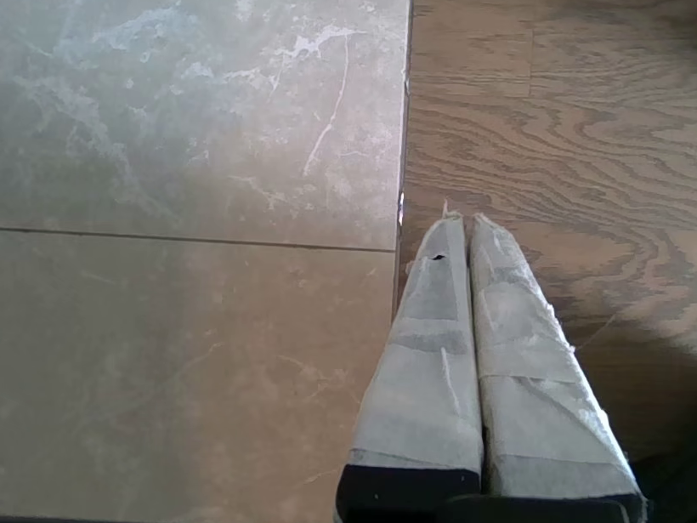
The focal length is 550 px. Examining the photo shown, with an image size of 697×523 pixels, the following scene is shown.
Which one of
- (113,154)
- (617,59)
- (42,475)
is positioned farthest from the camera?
(42,475)

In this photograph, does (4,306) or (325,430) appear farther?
(4,306)

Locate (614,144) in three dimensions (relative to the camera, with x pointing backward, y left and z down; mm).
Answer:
(-557, -285, -125)

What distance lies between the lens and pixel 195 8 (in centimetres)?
61.5

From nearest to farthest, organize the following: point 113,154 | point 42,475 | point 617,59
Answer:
point 617,59 < point 113,154 < point 42,475

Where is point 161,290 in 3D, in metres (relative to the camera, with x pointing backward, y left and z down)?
(-0.633, 0.202, 0.032)

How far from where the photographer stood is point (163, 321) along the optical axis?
63.5 cm

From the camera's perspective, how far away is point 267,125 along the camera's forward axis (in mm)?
608

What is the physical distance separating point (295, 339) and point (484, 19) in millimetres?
402

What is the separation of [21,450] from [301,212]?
43.4cm

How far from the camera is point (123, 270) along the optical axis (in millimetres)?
639

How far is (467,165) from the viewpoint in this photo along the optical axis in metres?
0.58

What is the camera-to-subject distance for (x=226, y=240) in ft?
2.03

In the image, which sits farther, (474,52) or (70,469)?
(70,469)

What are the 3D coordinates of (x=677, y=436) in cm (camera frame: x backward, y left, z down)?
(-56.5, -36.4, 19.5)

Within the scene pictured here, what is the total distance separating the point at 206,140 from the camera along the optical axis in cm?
61.8

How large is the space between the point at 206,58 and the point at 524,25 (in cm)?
34.4

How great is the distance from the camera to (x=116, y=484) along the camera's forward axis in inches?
26.04

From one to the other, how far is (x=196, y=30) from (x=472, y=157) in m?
0.33

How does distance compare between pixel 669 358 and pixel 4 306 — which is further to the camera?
pixel 4 306

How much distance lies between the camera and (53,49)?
25.22 inches

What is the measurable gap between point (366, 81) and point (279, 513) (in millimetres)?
487

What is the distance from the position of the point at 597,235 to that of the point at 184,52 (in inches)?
19.35
